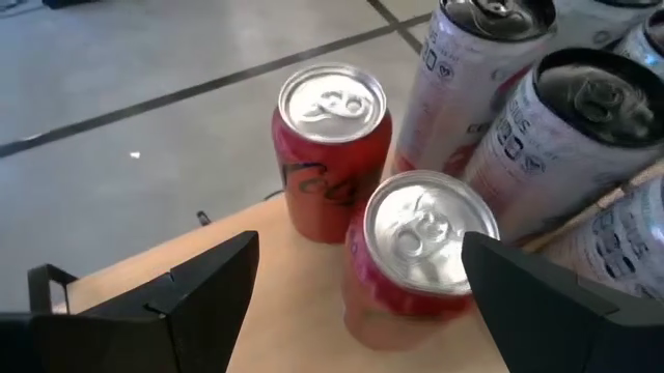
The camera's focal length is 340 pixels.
Relative to where the jaws point in the wrist view, the black-topped can seen at <575, 136> is 1.3 inches up.
The TCP must translate sideways to align with the black-topped can seen at <575, 136>, by 3.1 inches right.
Looking down the gripper's axis, the fingertips are behind the red can seen at <330, 118> by 2.7 inches.
Horizontally, the red can seen at <330, 118> is offset from the gripper to the left.
In the plane normal to the approach direction, the tool must move to align with the raspberry can seen at <407, 286> by 0.6 inches right and 0.7 inches down.
